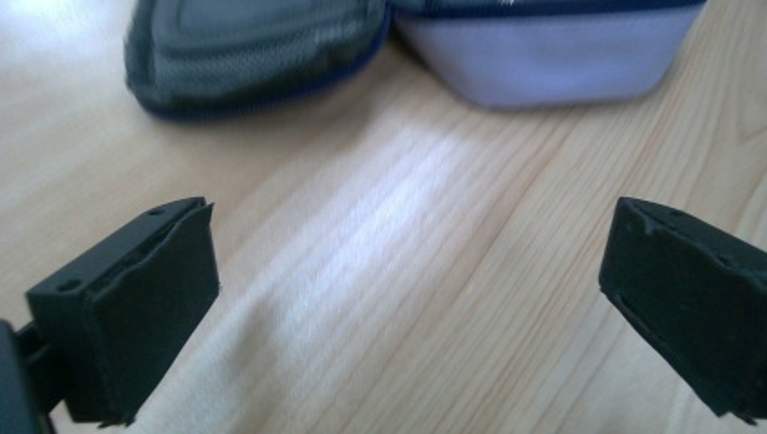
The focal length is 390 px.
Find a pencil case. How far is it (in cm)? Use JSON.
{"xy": [523, 53], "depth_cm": 14.3}
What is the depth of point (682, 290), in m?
0.069
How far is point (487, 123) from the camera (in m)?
0.159
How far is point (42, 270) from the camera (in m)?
0.120
